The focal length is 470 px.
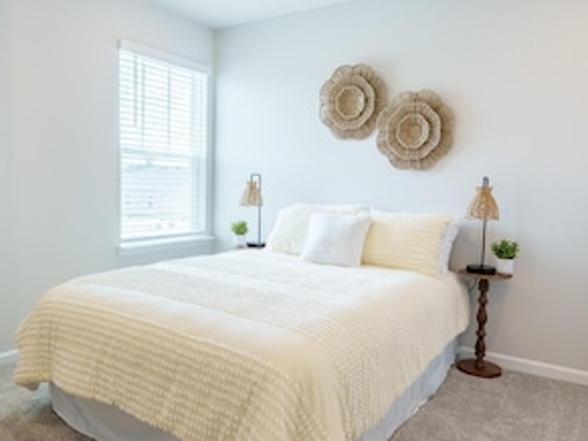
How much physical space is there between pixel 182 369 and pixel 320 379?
500 millimetres

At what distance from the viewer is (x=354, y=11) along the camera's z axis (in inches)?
138

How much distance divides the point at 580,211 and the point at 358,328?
1802 mm

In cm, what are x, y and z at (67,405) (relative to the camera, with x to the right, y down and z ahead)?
(-106, 87, 220)

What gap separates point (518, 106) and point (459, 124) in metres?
0.36

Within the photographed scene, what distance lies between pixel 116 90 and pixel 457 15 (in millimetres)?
2406

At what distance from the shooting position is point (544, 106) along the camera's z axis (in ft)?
9.47

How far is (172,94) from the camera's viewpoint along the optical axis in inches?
154

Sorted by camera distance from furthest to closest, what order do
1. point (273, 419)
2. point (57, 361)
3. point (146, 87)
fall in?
point (146, 87) → point (57, 361) → point (273, 419)

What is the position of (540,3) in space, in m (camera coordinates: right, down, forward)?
(1.48, -1.30, 2.88)

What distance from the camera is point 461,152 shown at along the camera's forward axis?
3.16 m

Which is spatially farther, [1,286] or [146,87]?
[146,87]

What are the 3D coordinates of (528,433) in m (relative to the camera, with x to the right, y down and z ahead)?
(1.09, 1.00, 2.22)

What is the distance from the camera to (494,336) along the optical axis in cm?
310

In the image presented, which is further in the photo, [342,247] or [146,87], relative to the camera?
[146,87]

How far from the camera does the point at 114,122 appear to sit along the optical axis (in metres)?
3.40

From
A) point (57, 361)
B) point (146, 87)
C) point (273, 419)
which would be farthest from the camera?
point (146, 87)

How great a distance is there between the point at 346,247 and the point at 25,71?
7.36 feet

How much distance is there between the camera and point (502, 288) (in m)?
3.07

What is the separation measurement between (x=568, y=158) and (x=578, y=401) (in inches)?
54.1

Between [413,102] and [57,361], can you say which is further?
[413,102]

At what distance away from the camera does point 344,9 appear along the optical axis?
3.56 meters

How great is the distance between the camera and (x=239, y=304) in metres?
1.98
